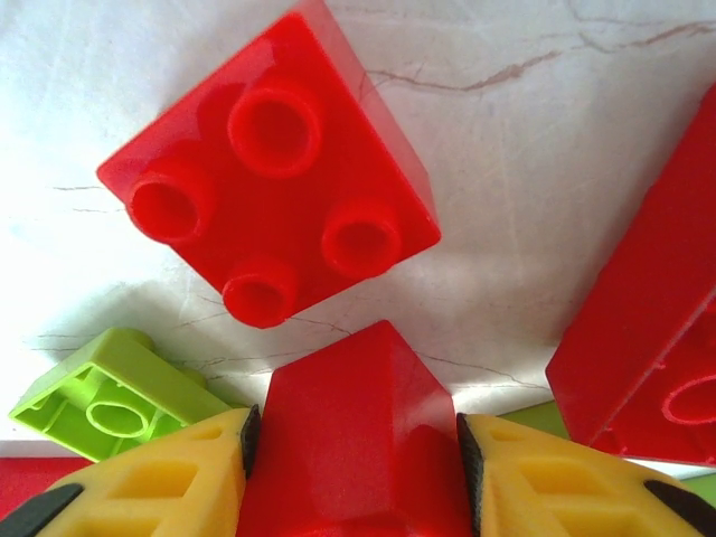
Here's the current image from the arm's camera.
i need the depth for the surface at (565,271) approx. 3.2 inches
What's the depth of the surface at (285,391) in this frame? approx. 3.7 inches
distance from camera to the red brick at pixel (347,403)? approx. 3.2 inches
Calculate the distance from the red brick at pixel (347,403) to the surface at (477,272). approx. 1.4 inches
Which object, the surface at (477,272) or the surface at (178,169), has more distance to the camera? the surface at (477,272)
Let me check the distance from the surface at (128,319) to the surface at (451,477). approx. 2.9 inches
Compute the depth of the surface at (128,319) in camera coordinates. approx. 3.7 inches
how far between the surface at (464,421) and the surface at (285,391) approx. 1.5 inches
